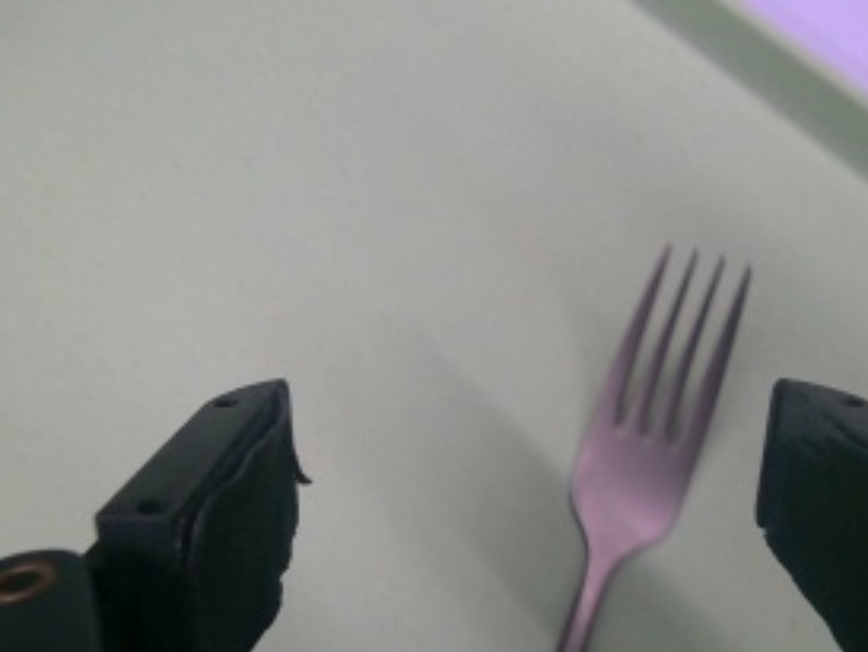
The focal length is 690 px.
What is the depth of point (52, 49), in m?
0.212
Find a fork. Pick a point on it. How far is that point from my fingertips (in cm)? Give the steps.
Where the fingertips would meet: pixel (520, 421), depth ~ 11.2 cm
Fork: pixel (643, 440), depth ~ 15.5 cm
Ahead = object depth - fingertip depth = 15.5 - 11.2 = 4.3 cm
Right of the fingertips ~ 3.1 cm
Down from the fingertips ~ 0.7 cm
Total distance = sqrt(ahead**2 + right**2 + down**2) = sqrt(4.3**2 + 3.1**2 + 0.7**2) = 5.3 cm
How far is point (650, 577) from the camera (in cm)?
14.7
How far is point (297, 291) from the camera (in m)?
0.177
